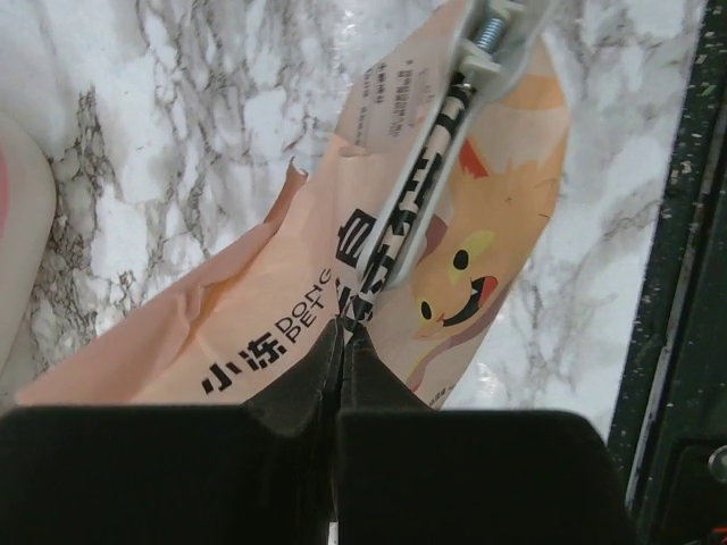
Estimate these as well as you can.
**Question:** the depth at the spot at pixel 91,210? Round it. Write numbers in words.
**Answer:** Thirty centimetres

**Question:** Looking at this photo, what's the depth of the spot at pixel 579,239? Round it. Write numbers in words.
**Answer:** Twenty-nine centimetres

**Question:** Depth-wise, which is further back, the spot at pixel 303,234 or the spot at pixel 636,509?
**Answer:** The spot at pixel 636,509

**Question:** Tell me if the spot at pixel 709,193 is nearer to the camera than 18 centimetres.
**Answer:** Nope

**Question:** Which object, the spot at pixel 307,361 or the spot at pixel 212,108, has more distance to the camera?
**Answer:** The spot at pixel 212,108

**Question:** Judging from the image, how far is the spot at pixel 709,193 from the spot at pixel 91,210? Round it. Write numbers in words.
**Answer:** Forty-one centimetres

